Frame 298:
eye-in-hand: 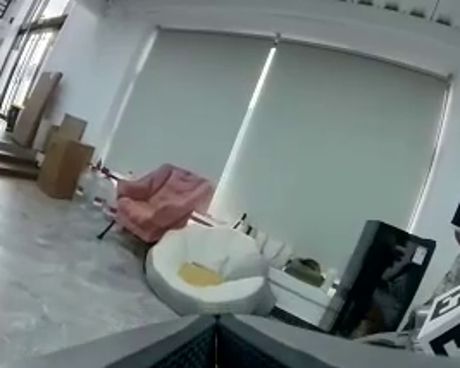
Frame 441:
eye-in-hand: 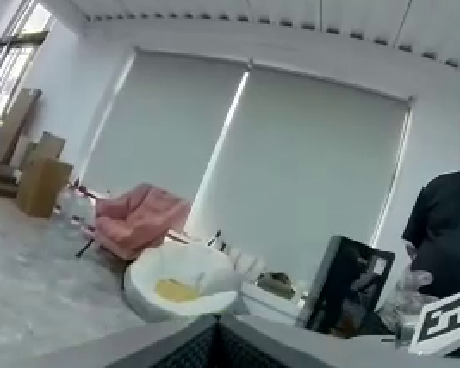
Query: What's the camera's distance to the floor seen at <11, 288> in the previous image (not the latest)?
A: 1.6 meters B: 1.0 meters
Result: B: 1.0 meters
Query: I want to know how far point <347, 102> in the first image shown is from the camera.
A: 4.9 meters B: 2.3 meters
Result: B: 2.3 meters
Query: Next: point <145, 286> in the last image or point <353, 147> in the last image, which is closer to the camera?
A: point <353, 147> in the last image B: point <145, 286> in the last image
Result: B: point <145, 286> in the last image
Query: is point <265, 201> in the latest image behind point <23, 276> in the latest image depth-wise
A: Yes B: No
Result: A: Yes
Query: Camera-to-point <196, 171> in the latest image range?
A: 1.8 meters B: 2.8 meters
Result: B: 2.8 meters
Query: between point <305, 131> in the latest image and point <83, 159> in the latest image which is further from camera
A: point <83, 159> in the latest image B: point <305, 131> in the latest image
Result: A: point <83, 159> in the latest image
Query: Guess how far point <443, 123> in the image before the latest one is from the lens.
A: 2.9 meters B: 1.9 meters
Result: B: 1.9 meters
